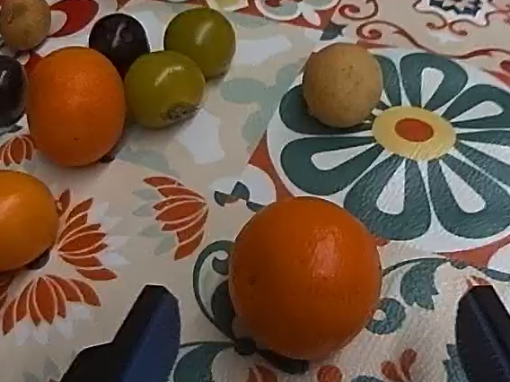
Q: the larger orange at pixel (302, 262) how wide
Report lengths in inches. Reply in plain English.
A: Side to side, the width of the larger orange at pixel (302, 262) is about 1.4 inches.
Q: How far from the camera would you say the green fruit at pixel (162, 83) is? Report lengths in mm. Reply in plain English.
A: Seen from the camera, the green fruit at pixel (162, 83) lies at a depth of 182 millimeters.
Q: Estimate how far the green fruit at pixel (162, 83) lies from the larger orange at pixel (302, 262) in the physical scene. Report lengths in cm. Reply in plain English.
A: A straight line from the larger orange at pixel (302, 262) to the green fruit at pixel (162, 83) would be 9.1 centimeters long.
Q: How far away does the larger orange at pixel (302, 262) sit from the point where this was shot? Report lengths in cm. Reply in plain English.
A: The larger orange at pixel (302, 262) sits 12.1 centimeters from the camera.
